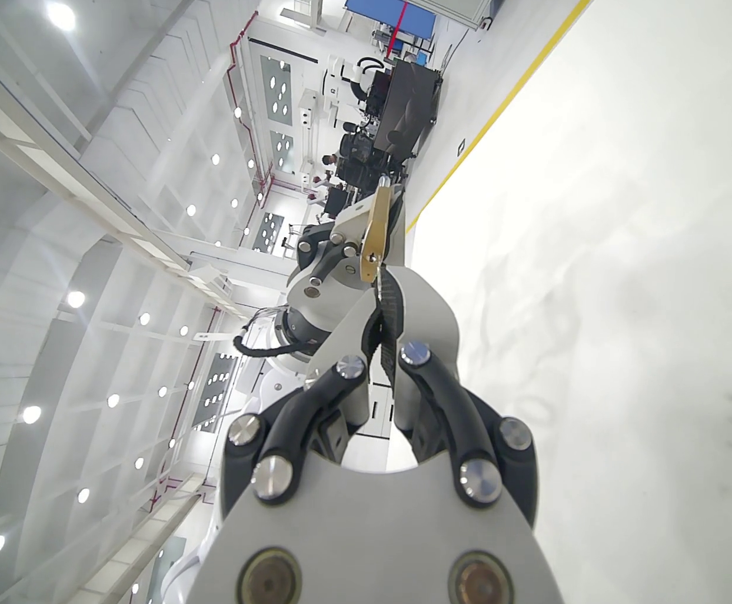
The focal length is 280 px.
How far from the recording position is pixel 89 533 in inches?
175.06

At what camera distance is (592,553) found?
181 millimetres

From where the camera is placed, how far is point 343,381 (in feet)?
0.31

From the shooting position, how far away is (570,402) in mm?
229

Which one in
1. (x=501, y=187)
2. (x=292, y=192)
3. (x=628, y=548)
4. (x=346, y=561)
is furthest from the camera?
(x=292, y=192)

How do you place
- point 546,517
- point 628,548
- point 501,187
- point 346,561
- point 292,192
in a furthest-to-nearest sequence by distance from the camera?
point 292,192, point 501,187, point 546,517, point 628,548, point 346,561

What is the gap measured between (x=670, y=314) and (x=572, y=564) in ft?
0.63

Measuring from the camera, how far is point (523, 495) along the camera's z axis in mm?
72

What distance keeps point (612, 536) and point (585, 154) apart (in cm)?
30.9

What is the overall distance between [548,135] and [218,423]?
27.160 feet

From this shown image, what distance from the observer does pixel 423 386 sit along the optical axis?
0.09 m

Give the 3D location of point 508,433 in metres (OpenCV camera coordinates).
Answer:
(0.042, 0.038, 0.082)

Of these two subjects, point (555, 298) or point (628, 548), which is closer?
point (628, 548)

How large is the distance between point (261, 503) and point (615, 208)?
0.979 feet

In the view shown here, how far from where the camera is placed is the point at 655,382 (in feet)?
0.55

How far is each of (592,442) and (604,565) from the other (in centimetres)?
7.9

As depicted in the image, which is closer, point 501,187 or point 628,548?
point 628,548

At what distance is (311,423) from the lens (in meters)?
0.08

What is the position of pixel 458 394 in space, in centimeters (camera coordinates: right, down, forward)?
(2.9, 2.8, 8.9)

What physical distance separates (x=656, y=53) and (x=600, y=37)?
0.09 meters

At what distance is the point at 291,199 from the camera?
749.2cm

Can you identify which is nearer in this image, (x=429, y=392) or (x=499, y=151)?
(x=429, y=392)

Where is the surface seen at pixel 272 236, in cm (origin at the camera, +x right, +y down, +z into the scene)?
(-240.5, -174.4, 727.8)
